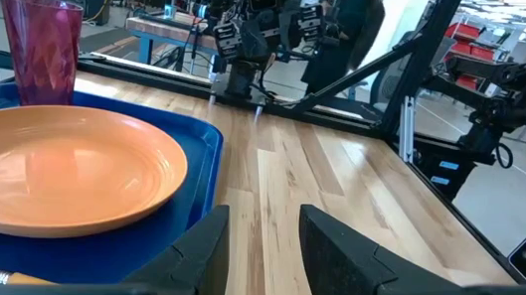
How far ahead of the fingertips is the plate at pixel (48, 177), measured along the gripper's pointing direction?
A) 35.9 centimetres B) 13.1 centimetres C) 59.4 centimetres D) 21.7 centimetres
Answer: D) 21.7 centimetres
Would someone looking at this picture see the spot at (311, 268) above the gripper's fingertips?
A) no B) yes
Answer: A) no
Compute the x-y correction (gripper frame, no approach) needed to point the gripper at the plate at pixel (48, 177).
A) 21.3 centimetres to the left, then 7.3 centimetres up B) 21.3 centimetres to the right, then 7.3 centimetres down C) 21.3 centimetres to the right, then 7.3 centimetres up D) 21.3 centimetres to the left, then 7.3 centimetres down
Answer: D) 21.3 centimetres to the left, then 7.3 centimetres down
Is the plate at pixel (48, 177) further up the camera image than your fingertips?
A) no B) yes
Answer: B) yes
